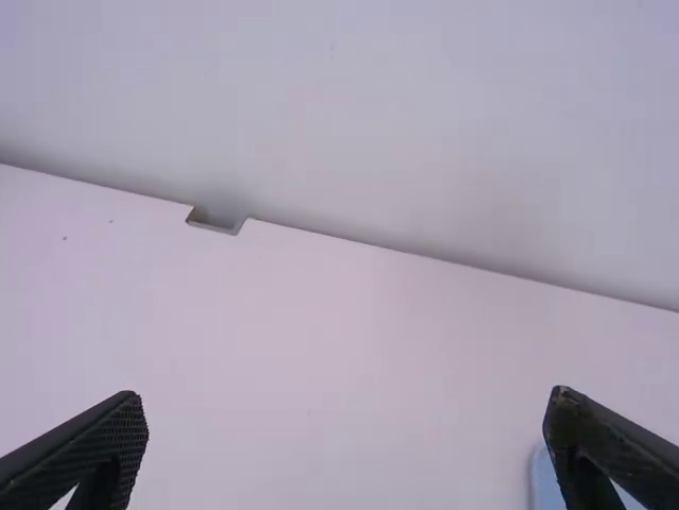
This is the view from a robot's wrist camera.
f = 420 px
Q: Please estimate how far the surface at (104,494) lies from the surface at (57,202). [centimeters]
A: roughly 50.4cm
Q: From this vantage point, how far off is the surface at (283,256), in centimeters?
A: About 46.1cm.
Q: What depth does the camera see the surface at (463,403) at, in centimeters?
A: Around 36.9cm.
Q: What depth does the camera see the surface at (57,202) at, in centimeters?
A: Somewhere near 48.2cm.
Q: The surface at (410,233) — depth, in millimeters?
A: It's about 487mm away.
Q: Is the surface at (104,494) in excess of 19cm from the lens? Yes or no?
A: No
